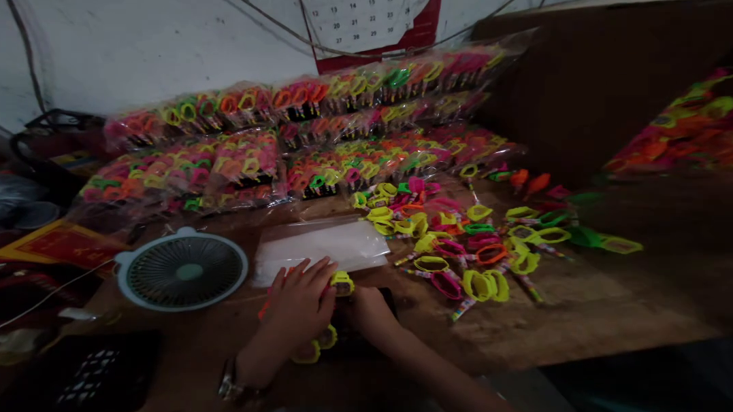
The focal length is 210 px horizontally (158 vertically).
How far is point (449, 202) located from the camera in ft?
1.614

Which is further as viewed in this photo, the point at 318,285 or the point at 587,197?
the point at 587,197

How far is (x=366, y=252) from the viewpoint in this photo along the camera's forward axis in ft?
1.479

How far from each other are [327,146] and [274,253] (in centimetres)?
45.3

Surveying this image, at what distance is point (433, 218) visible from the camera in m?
0.490

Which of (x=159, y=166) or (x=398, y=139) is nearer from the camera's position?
(x=159, y=166)

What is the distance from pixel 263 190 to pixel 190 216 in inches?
9.52

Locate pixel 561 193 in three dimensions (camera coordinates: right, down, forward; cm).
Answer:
(43.6, -3.7, 53.7)

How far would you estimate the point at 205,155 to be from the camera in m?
0.458

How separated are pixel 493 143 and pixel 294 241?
2.034ft

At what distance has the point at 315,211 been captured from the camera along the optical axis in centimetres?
57.2

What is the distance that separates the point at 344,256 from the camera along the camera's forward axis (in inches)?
17.63

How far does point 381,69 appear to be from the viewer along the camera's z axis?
0.545 metres

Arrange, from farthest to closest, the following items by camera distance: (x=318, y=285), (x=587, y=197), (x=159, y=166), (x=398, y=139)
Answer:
(x=398, y=139), (x=587, y=197), (x=159, y=166), (x=318, y=285)

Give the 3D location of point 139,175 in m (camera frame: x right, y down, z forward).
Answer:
(-0.527, -0.095, 0.430)

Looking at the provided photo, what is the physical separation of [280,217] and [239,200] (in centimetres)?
13.0

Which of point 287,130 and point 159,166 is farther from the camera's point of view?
point 287,130

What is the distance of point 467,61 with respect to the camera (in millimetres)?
571

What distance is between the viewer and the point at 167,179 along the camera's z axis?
1.331ft

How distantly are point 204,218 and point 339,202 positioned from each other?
384 mm

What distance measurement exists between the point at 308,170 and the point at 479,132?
1.658ft

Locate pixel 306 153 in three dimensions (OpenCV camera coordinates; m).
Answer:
(-0.195, -0.223, 0.666)

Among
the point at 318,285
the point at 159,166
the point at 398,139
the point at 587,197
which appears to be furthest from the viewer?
the point at 398,139
